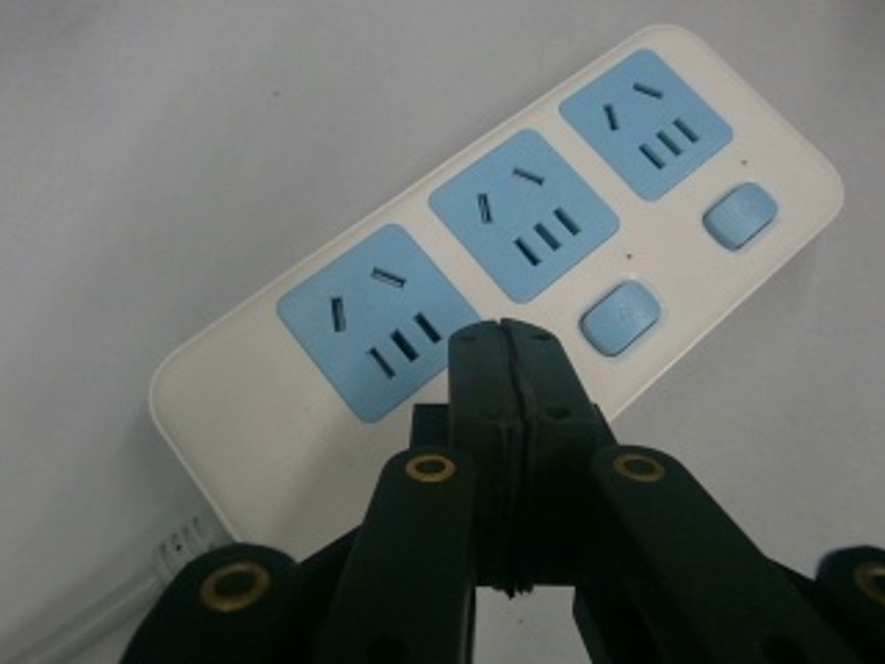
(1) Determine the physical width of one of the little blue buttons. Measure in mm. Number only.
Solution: 12
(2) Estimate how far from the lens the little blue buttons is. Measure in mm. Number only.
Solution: 134
